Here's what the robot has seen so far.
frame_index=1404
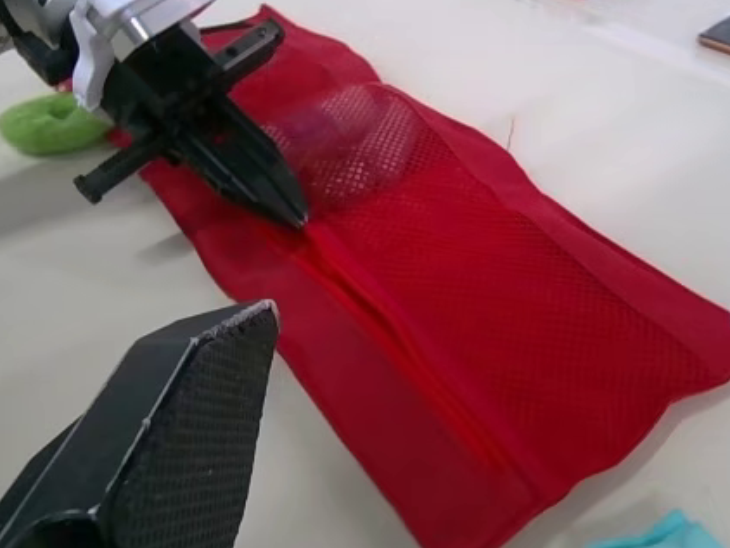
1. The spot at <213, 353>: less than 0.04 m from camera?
No
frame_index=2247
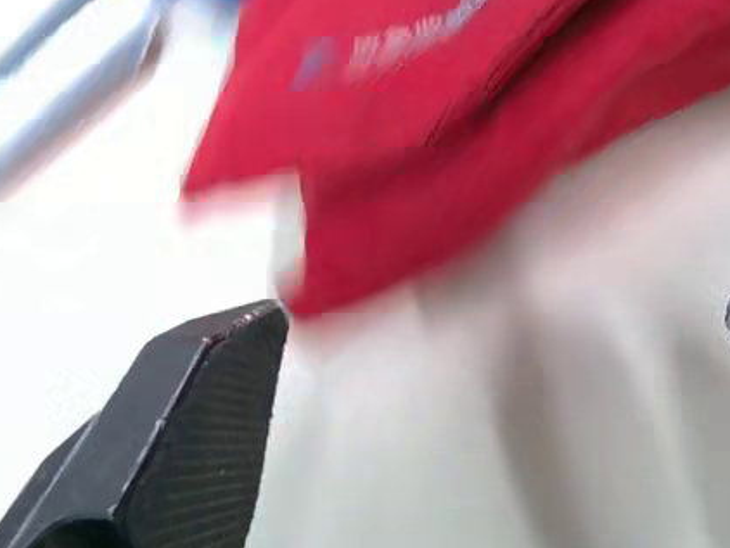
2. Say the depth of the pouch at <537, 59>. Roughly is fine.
0.11 m
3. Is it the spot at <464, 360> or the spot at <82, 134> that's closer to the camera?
The spot at <464, 360>
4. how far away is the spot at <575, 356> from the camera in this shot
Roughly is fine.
0.13 m
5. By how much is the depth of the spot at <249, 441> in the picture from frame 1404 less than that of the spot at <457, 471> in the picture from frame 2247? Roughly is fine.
0.04 m
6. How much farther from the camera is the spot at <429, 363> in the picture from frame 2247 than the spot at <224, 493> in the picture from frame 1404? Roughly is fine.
0.07 m
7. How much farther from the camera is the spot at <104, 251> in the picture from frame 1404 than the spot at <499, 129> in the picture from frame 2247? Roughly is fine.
0.24 m
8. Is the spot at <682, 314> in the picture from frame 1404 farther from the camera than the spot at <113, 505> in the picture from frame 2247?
Yes
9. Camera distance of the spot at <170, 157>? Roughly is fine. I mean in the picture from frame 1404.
0.37 m
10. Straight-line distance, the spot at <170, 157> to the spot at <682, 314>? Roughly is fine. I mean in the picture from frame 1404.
0.27 m
